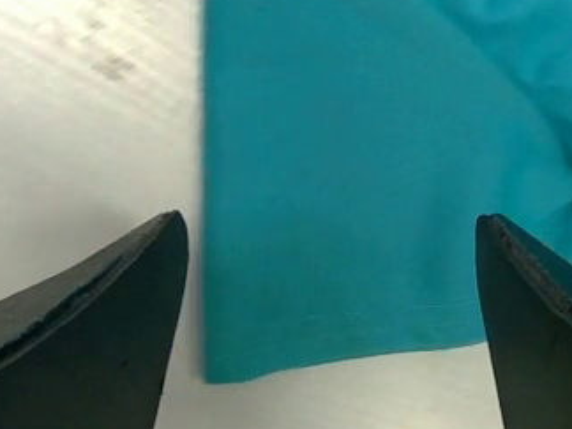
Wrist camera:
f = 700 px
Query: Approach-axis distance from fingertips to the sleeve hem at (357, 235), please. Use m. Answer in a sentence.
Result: For the fingertips to be even with the sleeve hem at (357, 235), the arm must advance 0.035 meters.
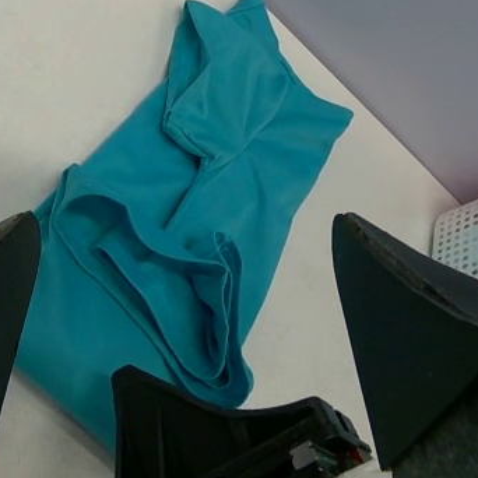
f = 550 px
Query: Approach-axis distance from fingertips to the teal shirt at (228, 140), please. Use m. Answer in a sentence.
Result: For the fingertips to be even with the teal shirt at (228, 140), the arm must advance 0.217 meters.
